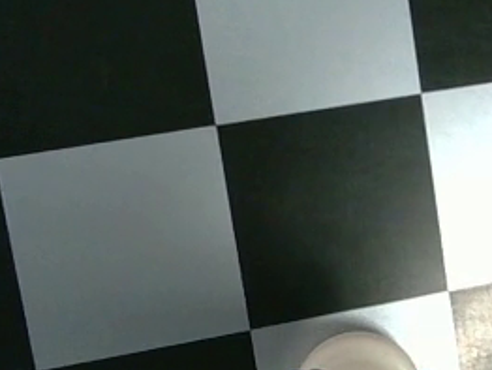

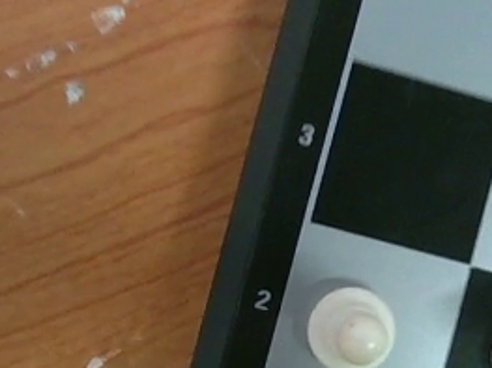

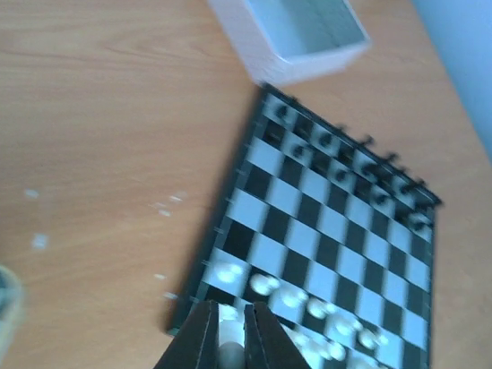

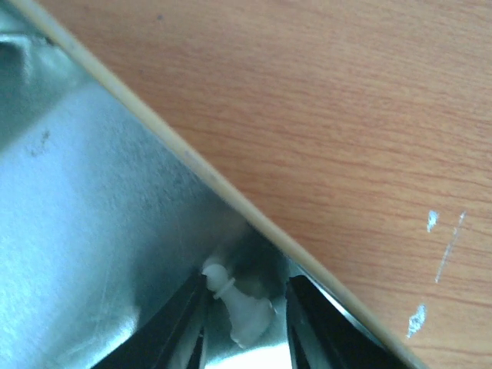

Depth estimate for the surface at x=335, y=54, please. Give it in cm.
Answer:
11.0
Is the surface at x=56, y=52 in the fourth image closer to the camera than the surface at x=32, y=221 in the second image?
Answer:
Yes.
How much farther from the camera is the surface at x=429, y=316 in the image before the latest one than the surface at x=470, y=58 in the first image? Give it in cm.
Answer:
28.4
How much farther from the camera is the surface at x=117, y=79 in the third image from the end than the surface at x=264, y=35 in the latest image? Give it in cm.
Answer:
5.1
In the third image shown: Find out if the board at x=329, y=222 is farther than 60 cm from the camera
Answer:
No.
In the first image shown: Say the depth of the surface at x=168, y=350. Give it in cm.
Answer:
11.4
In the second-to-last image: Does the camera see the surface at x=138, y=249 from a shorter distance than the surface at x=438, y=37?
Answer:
Yes.
